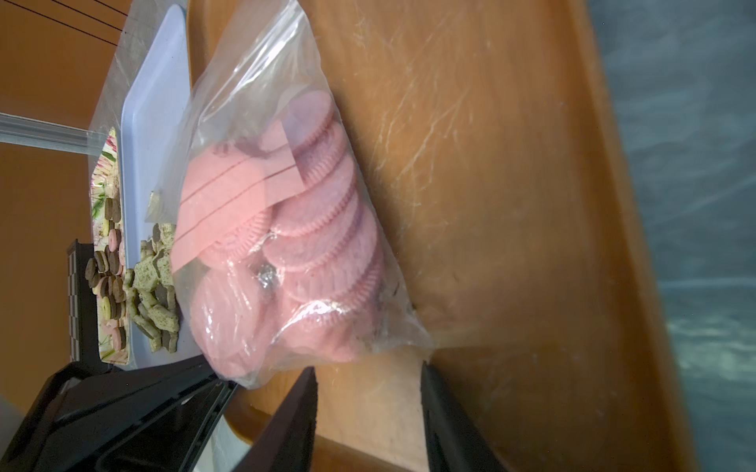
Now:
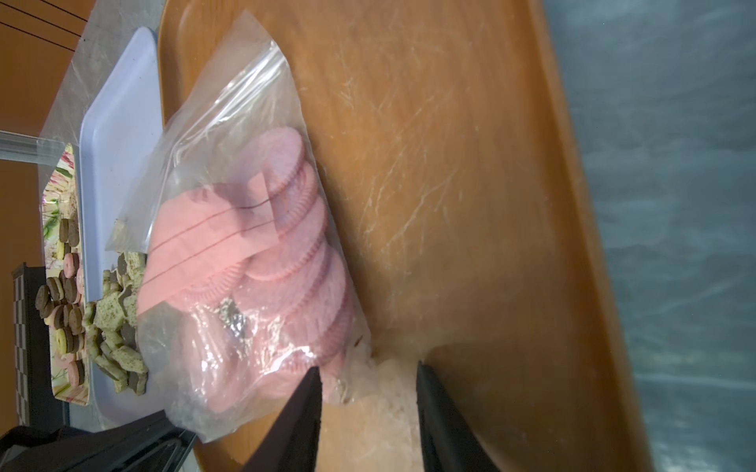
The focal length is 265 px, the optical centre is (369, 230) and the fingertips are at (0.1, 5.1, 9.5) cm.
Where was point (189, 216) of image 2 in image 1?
[210, 169]
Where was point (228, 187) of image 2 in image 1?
[248, 140]
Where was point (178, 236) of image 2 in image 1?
[201, 190]
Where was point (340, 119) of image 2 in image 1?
[352, 61]
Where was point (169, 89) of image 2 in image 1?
[196, 58]
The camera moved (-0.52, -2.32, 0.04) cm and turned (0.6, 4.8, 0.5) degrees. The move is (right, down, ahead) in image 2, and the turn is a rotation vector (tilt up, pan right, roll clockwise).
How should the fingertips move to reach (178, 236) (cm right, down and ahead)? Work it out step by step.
Same point in image 1: (201, 190)
Lens distortion: small, but non-square pixels can throw off triangulation
Depth ≈ 11.1 cm
Right of the camera = (x − centre x) × depth / focal length = (178 − 369) × 11.1 / 265 = -8.0 cm
Down from the camera = (y − centre y) × depth / focal length = (236 − 230) × 11.1 / 265 = 0.3 cm
Offset = (right, down, depth) − fingertips = (-8.0, 0.3, 11.1) − (0.1, 5.1, 9.5) = (-8.1, -4.8, 1.6) cm
Between the fingers? no
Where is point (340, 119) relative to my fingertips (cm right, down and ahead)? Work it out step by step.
Same point in image 1: (352, 61)
Lens distortion: small
Corrected for the turn = (352, 61) rotated by (-0.6, -4.8, -0.5) degrees = (328, 64)
Disparity in y = 64 − 119 = -55 px
Pixels from centre = 64 − 230 = -166 px
Depth = (focal length × move down − pixels from centre × move ahead) / disparity = (265 × (-2.32) − (-166) × 0.04) / (-55) = (-614.8 − (-6.64)) / (-55) = -608.16 / (-55) = 11.1 cm
Right of the camera ≈ -1.2 cm
Down from the camera ≈ -4.3 cm
Offset = (right, down, depth) − fingertips = (-1.2, -4.3, 11.1) − (0.1, 5.1, 9.5) = (-1.3, -9.4, 1.6) cm
Between the fingers? no
